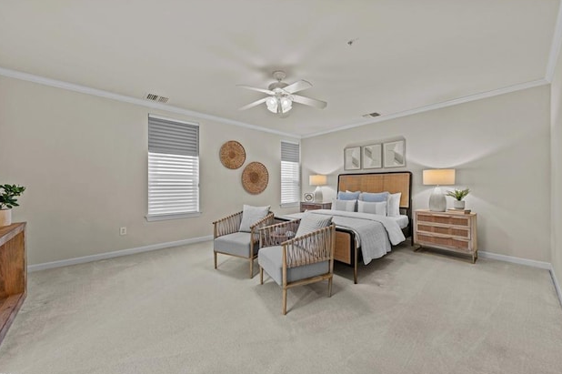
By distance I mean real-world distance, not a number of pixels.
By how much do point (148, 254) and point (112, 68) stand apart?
2.86 meters

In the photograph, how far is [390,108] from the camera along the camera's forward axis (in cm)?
470

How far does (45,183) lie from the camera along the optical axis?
3.41 meters

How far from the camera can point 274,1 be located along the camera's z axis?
77.3 inches

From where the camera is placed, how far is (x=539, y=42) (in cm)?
255

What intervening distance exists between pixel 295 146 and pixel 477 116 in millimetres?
4091

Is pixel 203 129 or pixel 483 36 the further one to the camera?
pixel 203 129

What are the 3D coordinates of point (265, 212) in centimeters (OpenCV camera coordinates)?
(-24, 40, 384)

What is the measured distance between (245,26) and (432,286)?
350 cm

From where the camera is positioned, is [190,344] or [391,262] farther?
[391,262]

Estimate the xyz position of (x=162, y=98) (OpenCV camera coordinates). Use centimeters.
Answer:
(-200, -149, 411)

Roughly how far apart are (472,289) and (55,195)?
220 inches

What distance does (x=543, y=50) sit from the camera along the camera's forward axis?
2.71 m

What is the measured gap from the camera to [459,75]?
3.32 m

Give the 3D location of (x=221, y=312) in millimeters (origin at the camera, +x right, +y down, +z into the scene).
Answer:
(-578, 1217, 2362)

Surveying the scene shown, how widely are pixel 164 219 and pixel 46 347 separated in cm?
277

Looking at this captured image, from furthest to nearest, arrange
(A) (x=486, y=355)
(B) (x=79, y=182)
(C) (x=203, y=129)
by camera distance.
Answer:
(C) (x=203, y=129), (B) (x=79, y=182), (A) (x=486, y=355)

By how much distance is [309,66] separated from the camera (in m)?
3.00

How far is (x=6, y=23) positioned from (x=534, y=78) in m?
6.14

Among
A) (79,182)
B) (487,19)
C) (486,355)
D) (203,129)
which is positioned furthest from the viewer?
(203,129)

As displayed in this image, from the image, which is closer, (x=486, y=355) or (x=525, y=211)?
(x=486, y=355)

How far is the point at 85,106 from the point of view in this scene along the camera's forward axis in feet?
12.1

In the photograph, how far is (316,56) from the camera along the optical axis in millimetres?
2780
